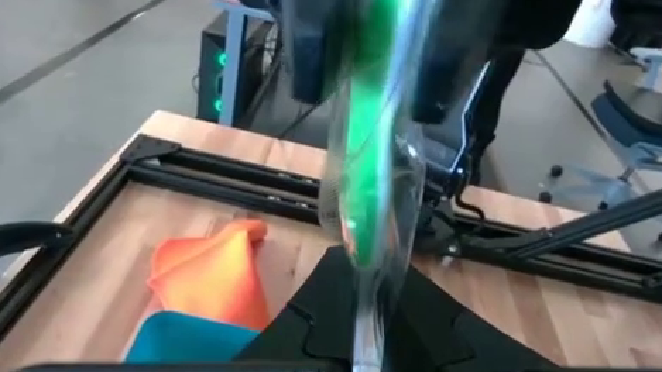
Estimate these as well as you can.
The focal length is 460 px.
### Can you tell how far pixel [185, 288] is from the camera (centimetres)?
40.4 cm, roughly.

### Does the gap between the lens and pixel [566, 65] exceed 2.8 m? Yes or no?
Yes

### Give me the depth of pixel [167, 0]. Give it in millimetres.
I'd say 3843 mm.

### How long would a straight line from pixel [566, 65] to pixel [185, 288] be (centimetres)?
484.7 cm

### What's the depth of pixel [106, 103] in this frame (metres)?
I'd estimate 2.322 m.

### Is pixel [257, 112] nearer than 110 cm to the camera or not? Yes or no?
No

